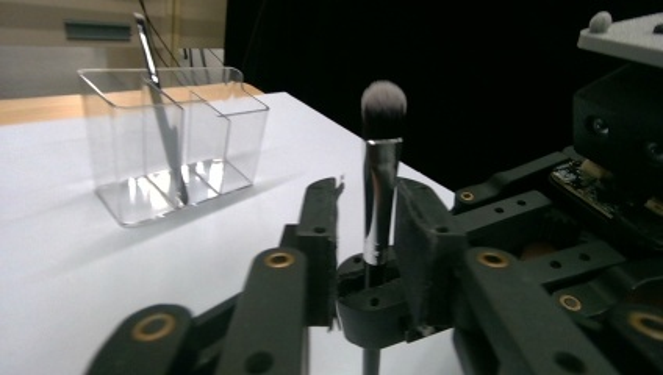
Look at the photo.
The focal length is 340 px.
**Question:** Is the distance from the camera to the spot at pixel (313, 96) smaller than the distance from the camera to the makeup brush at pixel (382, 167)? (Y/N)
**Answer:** N.

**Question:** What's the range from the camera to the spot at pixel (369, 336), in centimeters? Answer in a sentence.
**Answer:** Along the camera's viewing axis, the spot at pixel (369, 336) is 10.7 cm out.

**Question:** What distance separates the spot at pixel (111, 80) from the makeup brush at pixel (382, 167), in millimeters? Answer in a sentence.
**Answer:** The distance separating the spot at pixel (111, 80) and the makeup brush at pixel (382, 167) is roughly 243 mm.

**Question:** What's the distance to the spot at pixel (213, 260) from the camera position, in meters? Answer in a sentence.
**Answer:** The spot at pixel (213, 260) is at a depth of 0.257 m.

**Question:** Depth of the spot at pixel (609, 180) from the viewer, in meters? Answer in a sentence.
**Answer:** From where the picture was taken, the spot at pixel (609, 180) is about 0.134 m away.

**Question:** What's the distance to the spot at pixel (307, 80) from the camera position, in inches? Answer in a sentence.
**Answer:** The spot at pixel (307, 80) is at a depth of 49.6 in.

